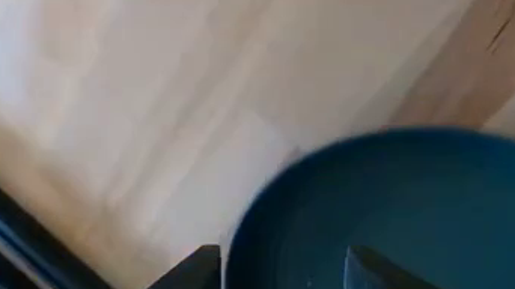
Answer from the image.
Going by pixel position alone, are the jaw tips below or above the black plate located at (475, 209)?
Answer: below
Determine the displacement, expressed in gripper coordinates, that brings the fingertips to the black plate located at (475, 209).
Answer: 9.4 cm right, then 3.2 cm down, then 10.8 cm forward
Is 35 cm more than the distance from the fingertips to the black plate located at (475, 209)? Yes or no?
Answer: yes
